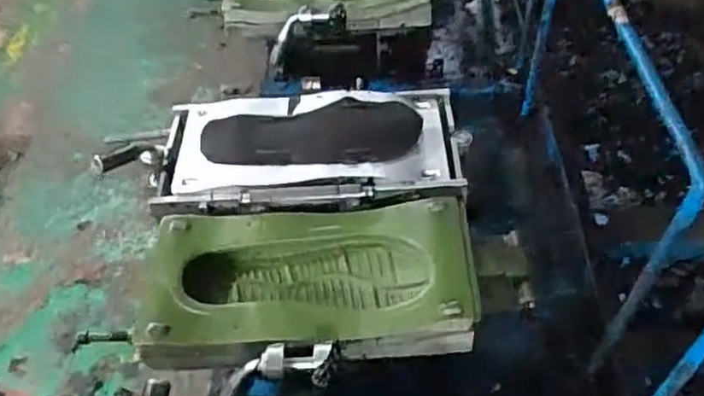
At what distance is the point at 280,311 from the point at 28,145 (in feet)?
6.770

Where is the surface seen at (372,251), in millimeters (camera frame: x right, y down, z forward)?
(24, 64, 768)

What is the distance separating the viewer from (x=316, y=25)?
3.586 feet

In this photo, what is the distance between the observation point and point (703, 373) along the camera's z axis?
1.460 metres

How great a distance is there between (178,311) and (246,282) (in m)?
0.088

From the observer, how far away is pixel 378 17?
1.078 meters

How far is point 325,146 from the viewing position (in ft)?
2.787

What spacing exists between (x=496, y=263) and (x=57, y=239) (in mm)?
1779

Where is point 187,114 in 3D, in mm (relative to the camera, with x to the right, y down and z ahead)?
(-246, -125, 959)

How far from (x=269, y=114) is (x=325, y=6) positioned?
0.893 feet

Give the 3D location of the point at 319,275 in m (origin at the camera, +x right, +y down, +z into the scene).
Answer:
(-0.038, 0.093, 0.770)

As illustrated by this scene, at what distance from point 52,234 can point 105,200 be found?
0.759 ft

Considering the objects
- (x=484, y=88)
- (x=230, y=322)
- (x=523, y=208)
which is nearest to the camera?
(x=230, y=322)

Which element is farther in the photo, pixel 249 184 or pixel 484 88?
pixel 484 88

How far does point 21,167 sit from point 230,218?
183.3cm

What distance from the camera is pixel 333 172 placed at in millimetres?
822

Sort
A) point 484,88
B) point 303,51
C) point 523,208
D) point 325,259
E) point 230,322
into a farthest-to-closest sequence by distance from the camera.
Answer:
point 303,51
point 484,88
point 523,208
point 325,259
point 230,322

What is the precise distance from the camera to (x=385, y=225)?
79.7cm

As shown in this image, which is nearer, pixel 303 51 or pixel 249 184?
pixel 249 184

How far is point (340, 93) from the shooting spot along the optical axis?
924mm

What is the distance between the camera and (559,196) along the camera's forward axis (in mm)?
1038

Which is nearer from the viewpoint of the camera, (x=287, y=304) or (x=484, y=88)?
(x=287, y=304)

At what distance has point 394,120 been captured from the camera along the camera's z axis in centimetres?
89.1
